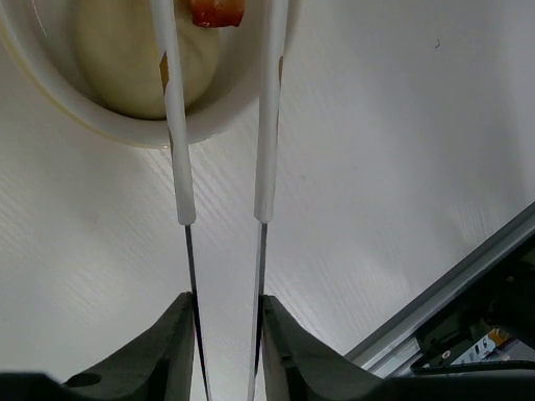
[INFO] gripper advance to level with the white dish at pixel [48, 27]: 89 mm.
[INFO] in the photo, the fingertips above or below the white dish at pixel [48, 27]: Below.
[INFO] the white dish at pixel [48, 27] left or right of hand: Left.
